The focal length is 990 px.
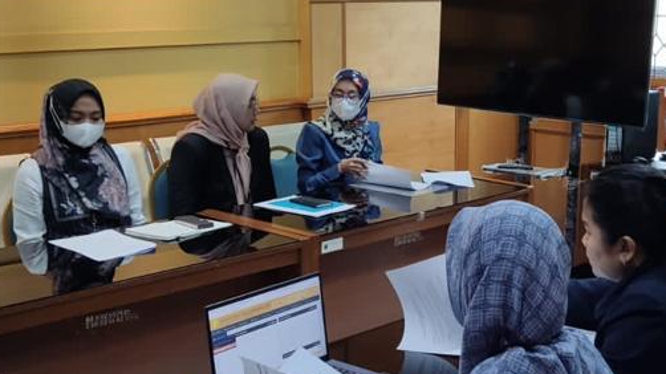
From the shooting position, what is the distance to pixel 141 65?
4.87 m

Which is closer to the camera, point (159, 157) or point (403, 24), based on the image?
point (159, 157)

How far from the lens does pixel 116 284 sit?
2.48m

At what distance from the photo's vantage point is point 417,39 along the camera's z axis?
5944 mm

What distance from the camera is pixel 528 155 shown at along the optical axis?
539 cm

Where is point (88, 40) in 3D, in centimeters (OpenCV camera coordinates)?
(-108, -65, 462)

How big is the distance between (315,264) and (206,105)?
3.43 feet

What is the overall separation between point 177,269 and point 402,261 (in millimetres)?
1020

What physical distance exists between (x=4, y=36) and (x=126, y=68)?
0.61 metres

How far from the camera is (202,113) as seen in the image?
378cm

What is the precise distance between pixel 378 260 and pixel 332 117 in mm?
912

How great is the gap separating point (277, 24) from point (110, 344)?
3.09 m

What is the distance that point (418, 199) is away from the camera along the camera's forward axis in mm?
3464

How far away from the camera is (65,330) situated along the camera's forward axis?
8.05ft

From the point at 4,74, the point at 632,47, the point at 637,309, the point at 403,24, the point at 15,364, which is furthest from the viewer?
the point at 403,24

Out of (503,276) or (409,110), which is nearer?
(503,276)

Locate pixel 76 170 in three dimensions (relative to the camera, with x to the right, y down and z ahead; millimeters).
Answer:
(-846, -53, 3424)

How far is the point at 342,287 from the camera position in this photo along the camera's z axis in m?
3.12

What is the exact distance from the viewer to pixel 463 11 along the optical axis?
421 centimetres

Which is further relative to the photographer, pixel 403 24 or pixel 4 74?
pixel 403 24

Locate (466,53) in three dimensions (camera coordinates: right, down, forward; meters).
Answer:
(0.57, -0.57, 4.24)

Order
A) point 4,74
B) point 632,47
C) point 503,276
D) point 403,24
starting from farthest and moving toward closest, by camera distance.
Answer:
1. point 403,24
2. point 4,74
3. point 632,47
4. point 503,276

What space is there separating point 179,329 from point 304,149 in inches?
53.1
